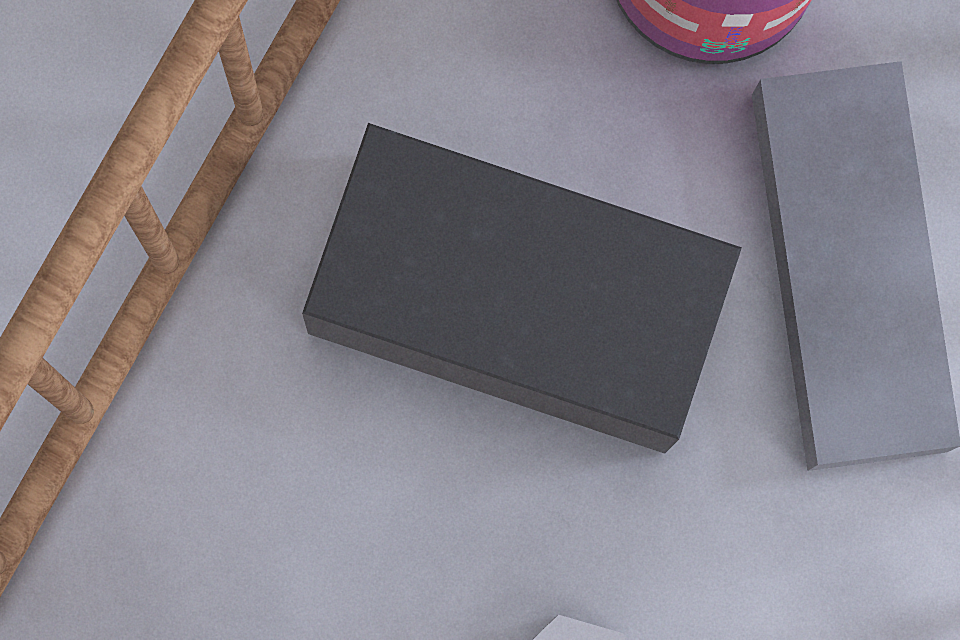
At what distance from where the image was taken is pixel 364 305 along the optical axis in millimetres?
780

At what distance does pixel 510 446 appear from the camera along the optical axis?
0.822m

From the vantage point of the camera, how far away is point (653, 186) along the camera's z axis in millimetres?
833

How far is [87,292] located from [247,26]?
0.292 feet

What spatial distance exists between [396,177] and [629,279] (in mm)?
68

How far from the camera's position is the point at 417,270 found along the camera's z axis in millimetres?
781

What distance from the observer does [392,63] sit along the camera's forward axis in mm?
836

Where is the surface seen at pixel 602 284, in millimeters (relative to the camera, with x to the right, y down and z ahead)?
(33, -10, 782)

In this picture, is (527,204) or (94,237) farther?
(527,204)

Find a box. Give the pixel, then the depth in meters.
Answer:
[520, 289], 0.781 meters

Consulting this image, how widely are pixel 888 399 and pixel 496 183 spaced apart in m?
0.125

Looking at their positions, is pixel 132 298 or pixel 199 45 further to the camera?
pixel 132 298

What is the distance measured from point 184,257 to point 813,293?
6.91 inches

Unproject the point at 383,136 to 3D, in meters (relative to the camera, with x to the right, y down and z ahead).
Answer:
(-0.026, -0.049, 0.786)

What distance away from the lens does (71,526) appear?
81.7cm

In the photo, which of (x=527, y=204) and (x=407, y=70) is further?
(x=407, y=70)

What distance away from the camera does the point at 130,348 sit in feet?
2.663

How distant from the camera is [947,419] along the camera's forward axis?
804mm
